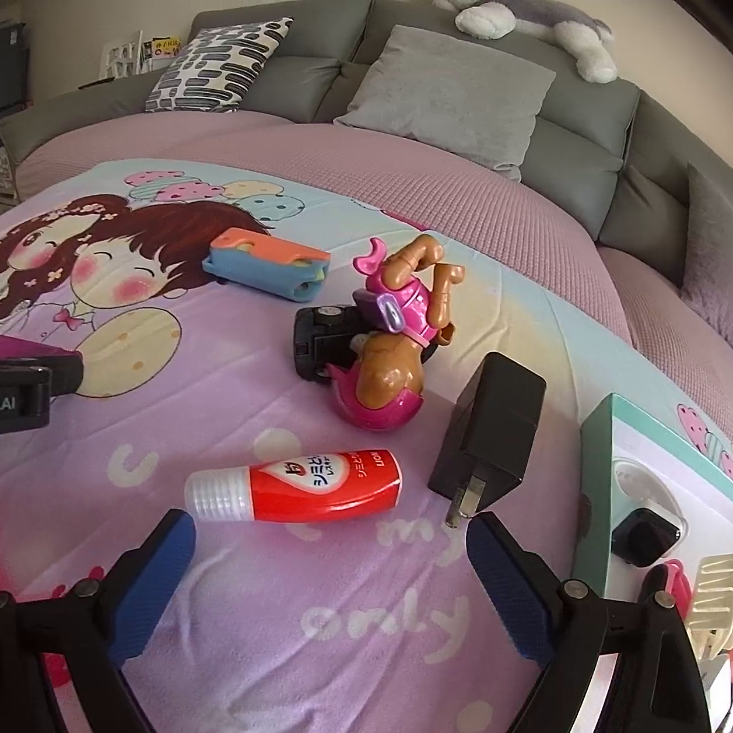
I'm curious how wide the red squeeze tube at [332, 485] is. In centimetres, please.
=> 2.1 centimetres
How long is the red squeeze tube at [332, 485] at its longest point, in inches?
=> 3.0 inches
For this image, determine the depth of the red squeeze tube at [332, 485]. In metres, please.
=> 0.116 metres
